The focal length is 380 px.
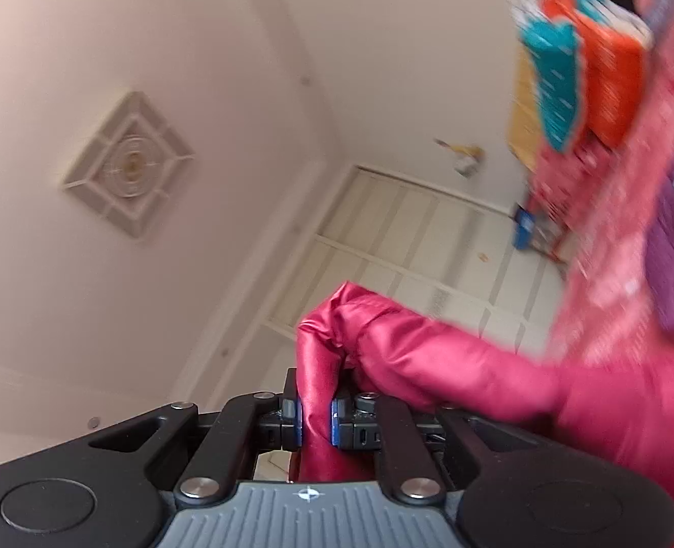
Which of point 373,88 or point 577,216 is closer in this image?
point 577,216

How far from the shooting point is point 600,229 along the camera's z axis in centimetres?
129.3

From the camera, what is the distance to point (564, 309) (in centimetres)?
150.7

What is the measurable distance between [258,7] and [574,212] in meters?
2.252

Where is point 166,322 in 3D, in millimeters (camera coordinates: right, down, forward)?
(-1200, 332, 2452)

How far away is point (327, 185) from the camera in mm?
3174

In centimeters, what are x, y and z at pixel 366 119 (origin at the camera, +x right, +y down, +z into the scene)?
(23.6, -121.8, 279.2)

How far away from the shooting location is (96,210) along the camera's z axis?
1.759 m

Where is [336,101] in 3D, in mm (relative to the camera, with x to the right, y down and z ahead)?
(-1, -1350, 2740)

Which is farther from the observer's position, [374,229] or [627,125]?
[374,229]

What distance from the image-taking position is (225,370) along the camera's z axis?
9.528 ft

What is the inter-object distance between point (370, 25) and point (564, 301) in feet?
6.154

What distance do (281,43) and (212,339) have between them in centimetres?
221.8

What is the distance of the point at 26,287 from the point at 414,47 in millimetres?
2595

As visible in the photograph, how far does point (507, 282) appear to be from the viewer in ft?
8.817

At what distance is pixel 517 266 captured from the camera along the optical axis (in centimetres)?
270.8

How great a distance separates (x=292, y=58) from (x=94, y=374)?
253.3 centimetres

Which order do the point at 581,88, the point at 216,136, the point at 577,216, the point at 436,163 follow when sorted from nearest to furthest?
1. the point at 581,88
2. the point at 577,216
3. the point at 216,136
4. the point at 436,163

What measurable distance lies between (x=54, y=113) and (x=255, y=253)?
1.840 metres

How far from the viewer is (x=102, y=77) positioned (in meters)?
1.487

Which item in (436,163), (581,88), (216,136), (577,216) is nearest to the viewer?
(581,88)

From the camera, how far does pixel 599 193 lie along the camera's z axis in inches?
56.96

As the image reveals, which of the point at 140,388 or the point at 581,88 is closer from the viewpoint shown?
the point at 581,88
